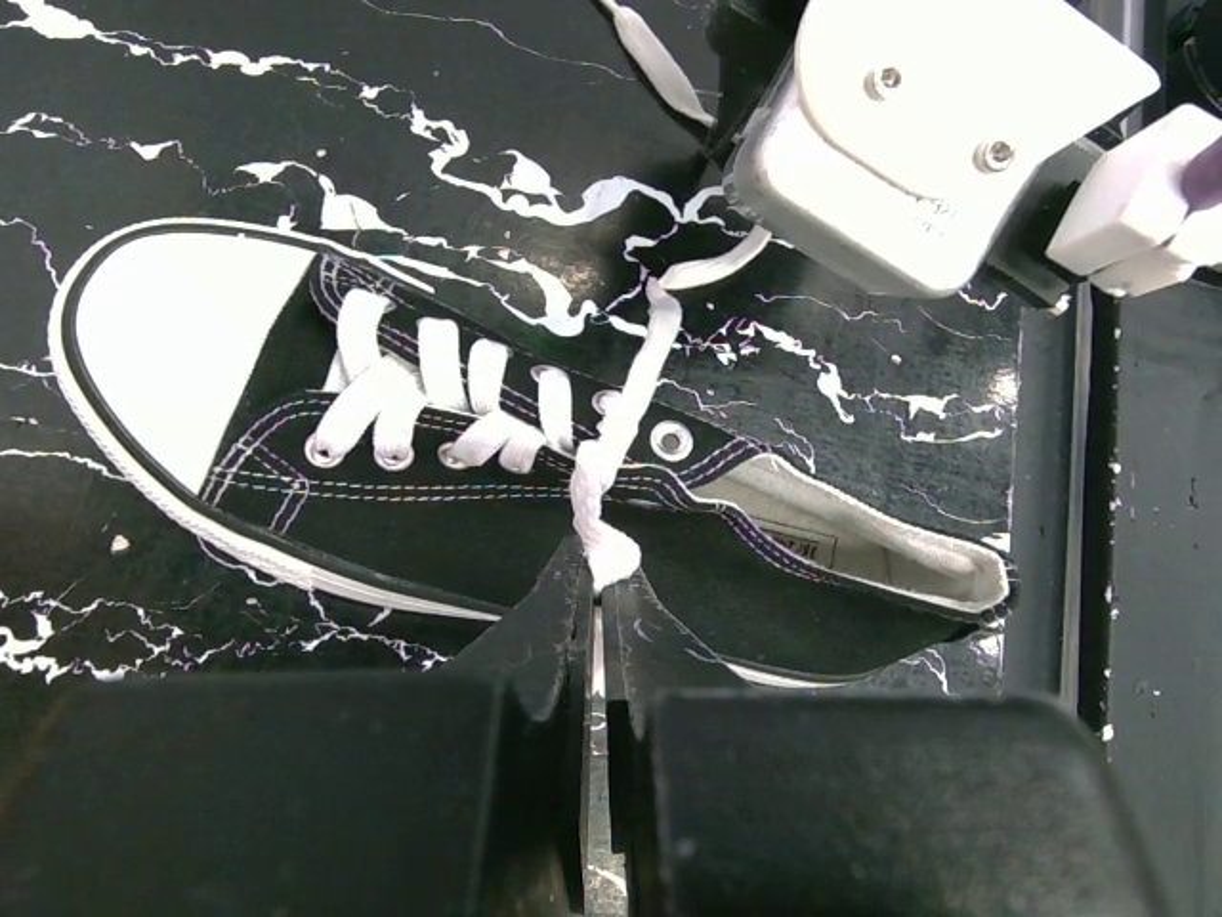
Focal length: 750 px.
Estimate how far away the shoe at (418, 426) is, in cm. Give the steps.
Physical size ≈ 21.6 cm
Opposite edges: (51, 354), (904, 521)
Apparent size = sqrt((904 - 51)^2 + (521 - 354)^2) = 869 px
Distance from the camera = focal length * physical size / apparent size = 750 * 21.6 / 869 = 18.6 cm
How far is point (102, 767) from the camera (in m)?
0.031
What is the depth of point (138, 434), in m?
0.183
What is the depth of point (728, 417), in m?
0.258
